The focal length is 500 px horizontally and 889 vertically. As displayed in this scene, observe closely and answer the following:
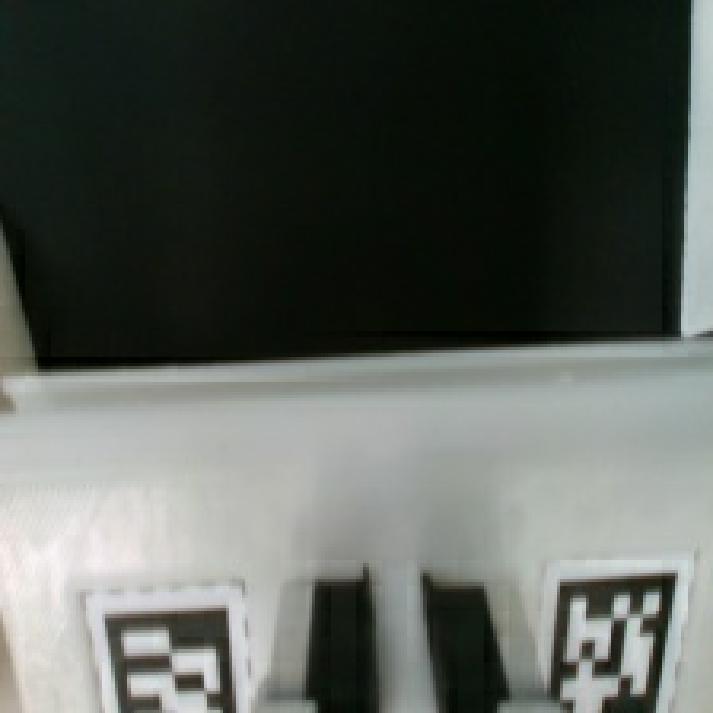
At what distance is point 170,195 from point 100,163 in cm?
1.7

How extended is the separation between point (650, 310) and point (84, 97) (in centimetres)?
14.7

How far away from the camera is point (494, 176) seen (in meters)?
0.128

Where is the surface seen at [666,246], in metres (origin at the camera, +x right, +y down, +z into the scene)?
(0.081, -0.016, 0.134)

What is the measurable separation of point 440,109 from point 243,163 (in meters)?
0.049

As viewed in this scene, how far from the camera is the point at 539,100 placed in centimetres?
12.5

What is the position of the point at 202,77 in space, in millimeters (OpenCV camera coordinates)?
(-38, -36, 120)

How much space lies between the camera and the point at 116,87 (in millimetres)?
119

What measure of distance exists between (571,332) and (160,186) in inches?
4.29

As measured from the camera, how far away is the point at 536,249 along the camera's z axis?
0.433ft

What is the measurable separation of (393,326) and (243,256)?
40mm

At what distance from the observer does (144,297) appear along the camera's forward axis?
12.9 centimetres

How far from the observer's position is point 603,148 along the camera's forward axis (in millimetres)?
128

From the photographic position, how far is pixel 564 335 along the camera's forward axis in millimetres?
137

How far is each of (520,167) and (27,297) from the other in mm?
126

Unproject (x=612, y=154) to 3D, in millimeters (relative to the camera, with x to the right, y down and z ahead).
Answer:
(64, -28, 128)

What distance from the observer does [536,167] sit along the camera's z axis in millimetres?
128

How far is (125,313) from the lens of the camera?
0.426ft
